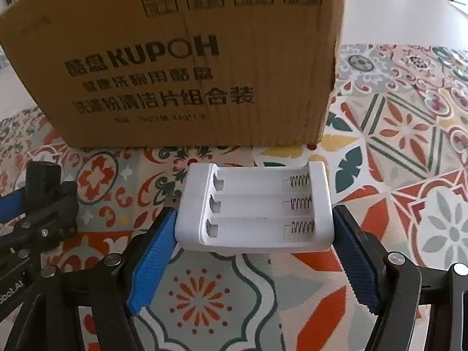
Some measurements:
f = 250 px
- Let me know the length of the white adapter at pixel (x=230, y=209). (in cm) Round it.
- Approximately 7 centimetres.
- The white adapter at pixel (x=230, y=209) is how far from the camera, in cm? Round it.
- Roughly 12 centimetres from the viewpoint.
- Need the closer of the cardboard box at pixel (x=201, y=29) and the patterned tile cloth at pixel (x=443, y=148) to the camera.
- The cardboard box is nearer the lens.
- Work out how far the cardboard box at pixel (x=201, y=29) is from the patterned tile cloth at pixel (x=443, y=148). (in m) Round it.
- About 0.22 metres apart.
